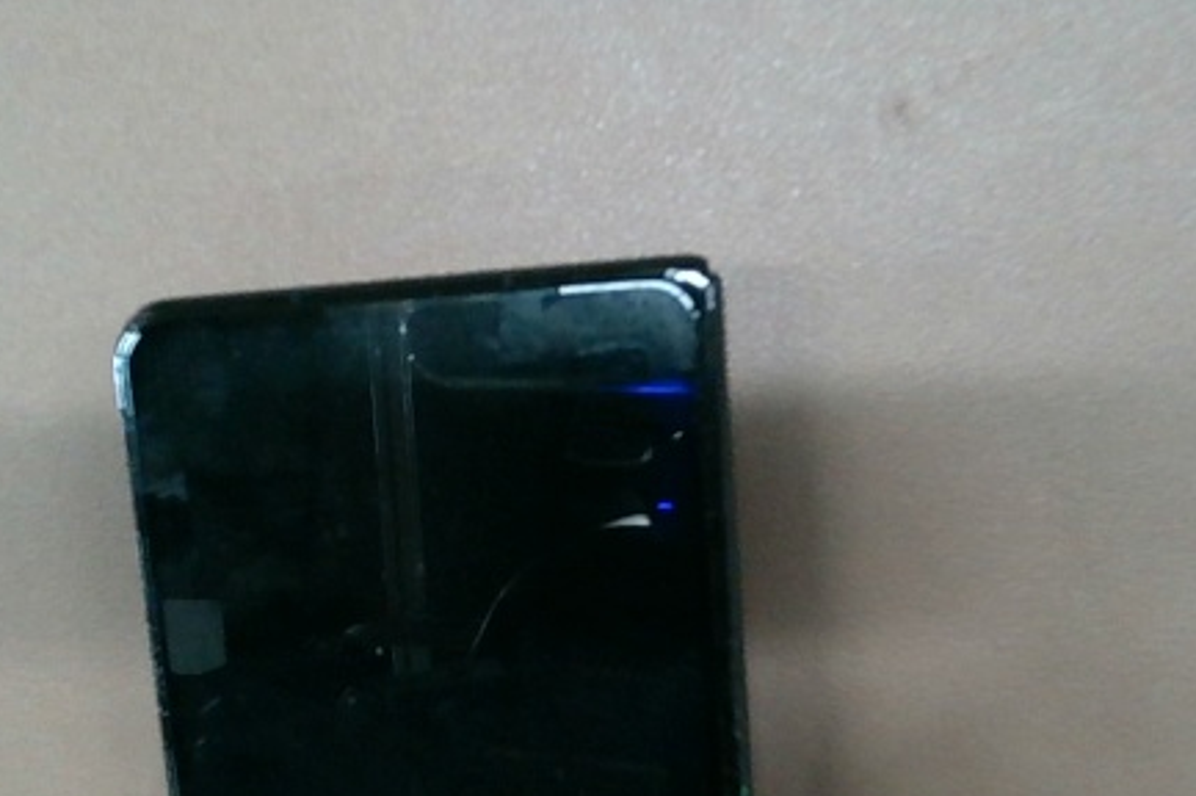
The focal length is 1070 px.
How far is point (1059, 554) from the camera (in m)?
0.126
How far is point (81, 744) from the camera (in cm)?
14.2
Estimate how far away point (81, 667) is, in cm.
14.0
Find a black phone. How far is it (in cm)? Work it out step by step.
Position in the image: (435, 504)
Endpoints: (162, 711), (740, 675)
Span in the image = sqrt((740 - 162)**2 + (711 - 675)**2) = 579 px
True span ~ 6.7 cm
Distance from the camera = focal length * true span / span in the image = 1070 * 6.7 / 579 = 12.4 cm
